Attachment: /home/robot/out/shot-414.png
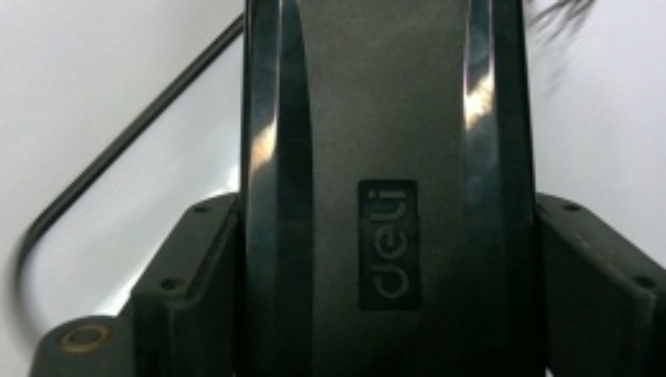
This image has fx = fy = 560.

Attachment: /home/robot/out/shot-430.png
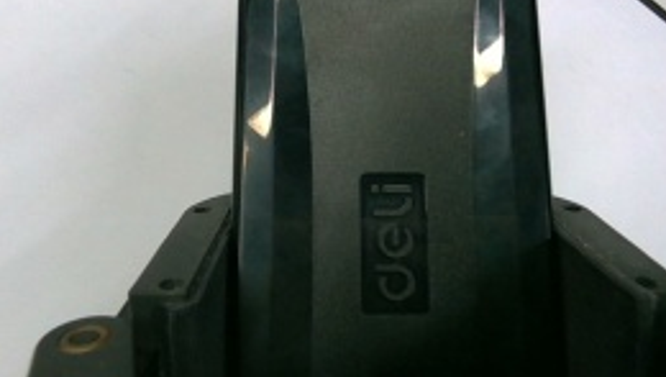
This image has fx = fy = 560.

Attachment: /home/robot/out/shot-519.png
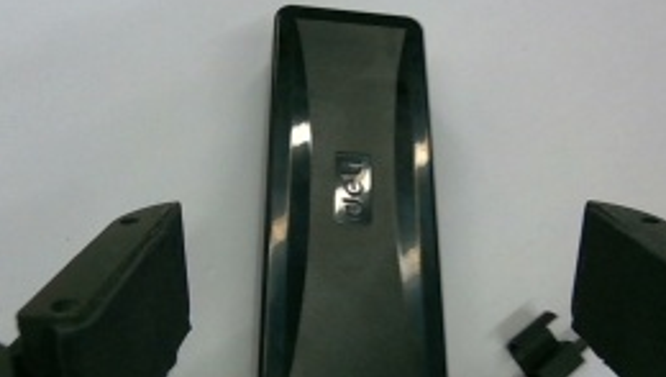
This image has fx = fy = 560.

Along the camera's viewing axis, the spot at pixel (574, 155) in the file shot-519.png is 20.9 centimeters out.
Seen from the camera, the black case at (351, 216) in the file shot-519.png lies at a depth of 15.8 centimeters.
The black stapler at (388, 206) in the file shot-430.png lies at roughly 7.9 centimeters from the camera.
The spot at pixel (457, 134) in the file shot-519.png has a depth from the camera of 20.5 centimeters.
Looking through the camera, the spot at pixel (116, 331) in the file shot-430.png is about 6.1 centimeters away.
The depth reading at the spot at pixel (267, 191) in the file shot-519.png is 15.8 centimeters.
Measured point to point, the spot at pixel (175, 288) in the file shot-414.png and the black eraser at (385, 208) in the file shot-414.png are 3.3 centimeters apart.
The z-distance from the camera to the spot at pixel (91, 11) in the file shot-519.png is 20.2 centimeters.
